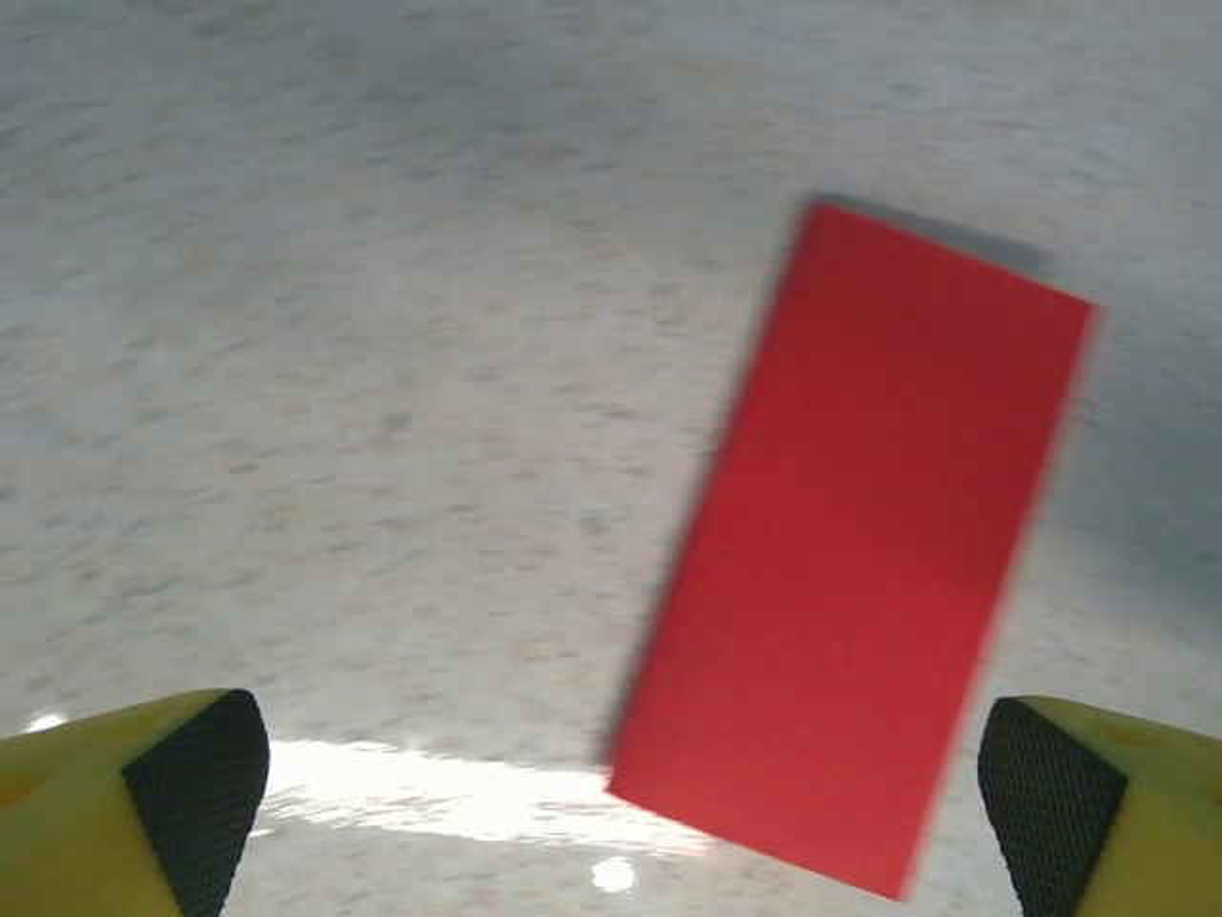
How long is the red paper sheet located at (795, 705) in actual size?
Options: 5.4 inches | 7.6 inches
7.6 inches
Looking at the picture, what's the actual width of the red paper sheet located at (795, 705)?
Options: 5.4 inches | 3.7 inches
3.7 inches
